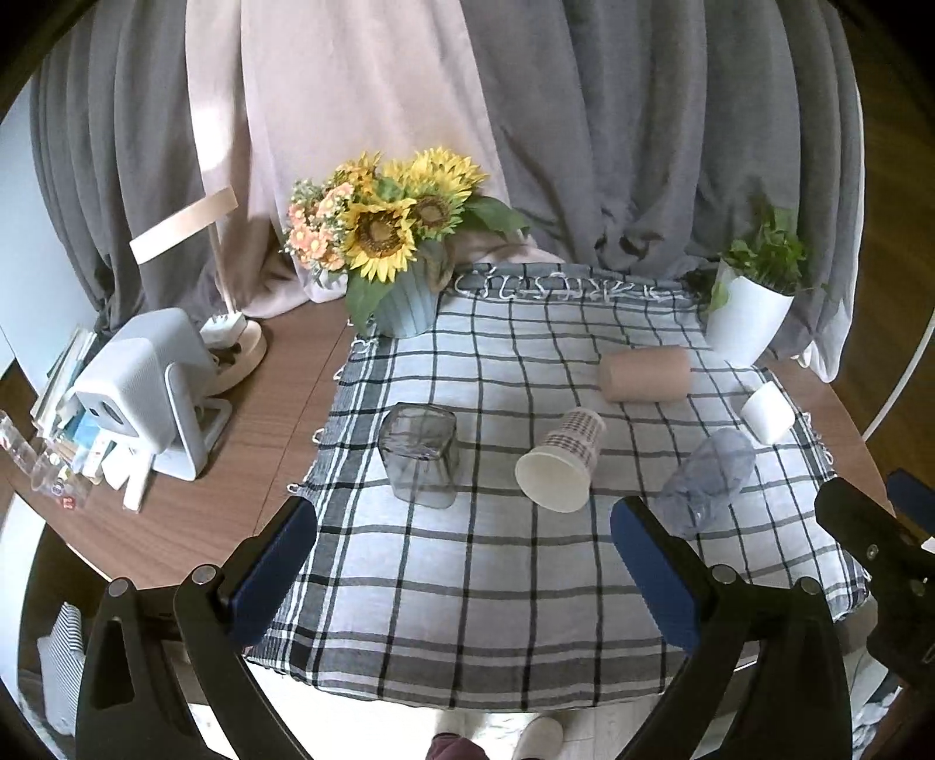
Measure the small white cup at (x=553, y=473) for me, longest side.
I'd say 98 millimeters.
